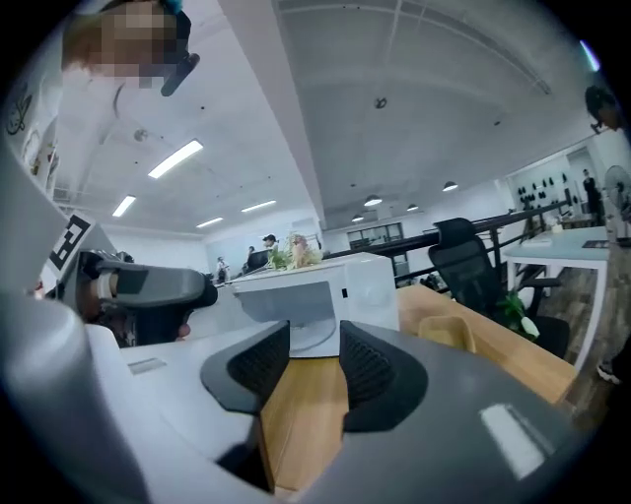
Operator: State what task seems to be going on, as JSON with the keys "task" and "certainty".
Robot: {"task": "moving a gripper toward an open white appliance that looks like a microwave, perhaps to handle something in or near it", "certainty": "low"}
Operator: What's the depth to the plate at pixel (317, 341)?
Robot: around 0.38 m
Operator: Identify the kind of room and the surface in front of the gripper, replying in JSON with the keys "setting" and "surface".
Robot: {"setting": "bright indoor office or workshop space", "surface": "light wooden tabletop"}
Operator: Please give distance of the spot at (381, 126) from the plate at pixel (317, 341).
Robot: around 3.65 m
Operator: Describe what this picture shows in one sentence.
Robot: A fisheye view past a gripper's dark ribbed fingers shows a white box-shaped appliance on a wooden table, with a black mesh office chair, other tables and several people in a bright room.
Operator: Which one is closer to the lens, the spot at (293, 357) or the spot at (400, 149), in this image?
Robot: the spot at (293, 357)
